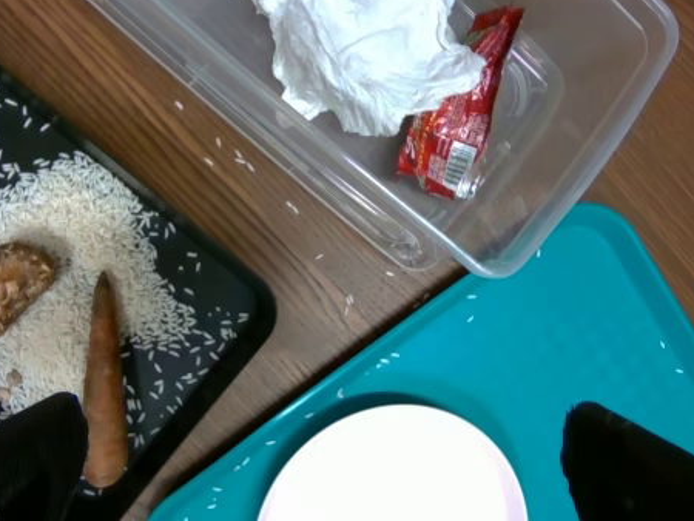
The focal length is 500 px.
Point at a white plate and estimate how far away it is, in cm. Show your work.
Location: (403, 464)
Endpoints: (287, 463), (508, 463)
Apparent size = 508 − 287 = 221 px
True size ≈ 15.3 cm
Depth = focal length × true size / apparent size = 500 × 15.3 / 221 = 34.6 cm
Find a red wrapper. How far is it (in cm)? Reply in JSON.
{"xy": [443, 148], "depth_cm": 33.4}
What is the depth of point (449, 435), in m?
0.342
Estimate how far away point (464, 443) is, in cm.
34.4
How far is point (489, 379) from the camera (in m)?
0.360
